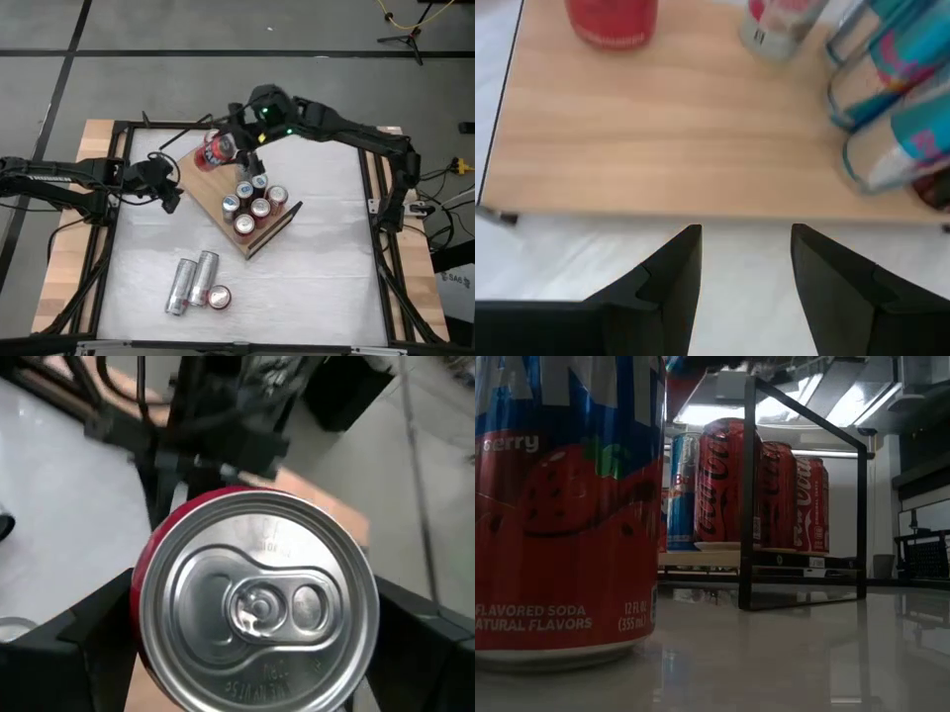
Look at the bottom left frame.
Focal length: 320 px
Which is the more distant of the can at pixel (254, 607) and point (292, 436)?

point (292, 436)

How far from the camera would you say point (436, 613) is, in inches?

3.2

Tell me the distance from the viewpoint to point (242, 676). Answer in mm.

73

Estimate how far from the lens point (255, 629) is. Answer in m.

0.075

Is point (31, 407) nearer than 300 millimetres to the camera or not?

No

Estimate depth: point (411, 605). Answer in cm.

8.4

